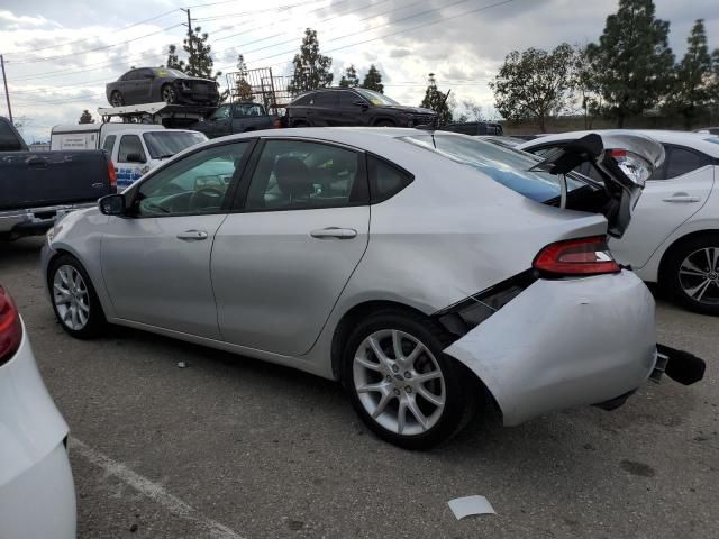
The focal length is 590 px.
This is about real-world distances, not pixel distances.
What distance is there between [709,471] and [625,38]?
1674 inches

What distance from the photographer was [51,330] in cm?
482

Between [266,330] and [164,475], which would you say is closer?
[164,475]

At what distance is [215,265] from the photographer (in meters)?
3.47

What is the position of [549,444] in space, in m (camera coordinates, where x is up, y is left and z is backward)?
(-0.90, -0.98, -3.03)

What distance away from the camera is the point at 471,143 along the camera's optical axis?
3639 millimetres

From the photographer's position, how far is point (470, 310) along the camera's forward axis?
2.55 metres

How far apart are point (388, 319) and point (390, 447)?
0.68 m

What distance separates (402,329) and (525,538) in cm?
100

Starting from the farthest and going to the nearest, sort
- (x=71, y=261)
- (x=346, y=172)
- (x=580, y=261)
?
(x=71, y=261) → (x=346, y=172) → (x=580, y=261)

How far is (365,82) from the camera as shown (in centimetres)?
4775

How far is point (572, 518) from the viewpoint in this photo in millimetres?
2432

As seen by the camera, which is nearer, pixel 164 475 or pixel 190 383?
pixel 164 475

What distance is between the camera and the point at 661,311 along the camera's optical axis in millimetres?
5137

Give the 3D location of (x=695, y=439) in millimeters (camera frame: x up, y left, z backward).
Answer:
(-883, -1745, -3051)

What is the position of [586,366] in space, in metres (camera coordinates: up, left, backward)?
(-0.41, -0.96, -2.49)

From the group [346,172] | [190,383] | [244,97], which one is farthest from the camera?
[244,97]

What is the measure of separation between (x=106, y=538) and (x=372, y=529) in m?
1.06

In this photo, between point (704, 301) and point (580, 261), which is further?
point (704, 301)

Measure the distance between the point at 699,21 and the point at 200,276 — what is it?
47.9m

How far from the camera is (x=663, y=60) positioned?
38.2m

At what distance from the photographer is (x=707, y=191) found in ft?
16.3

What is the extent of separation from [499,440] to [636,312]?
966mm
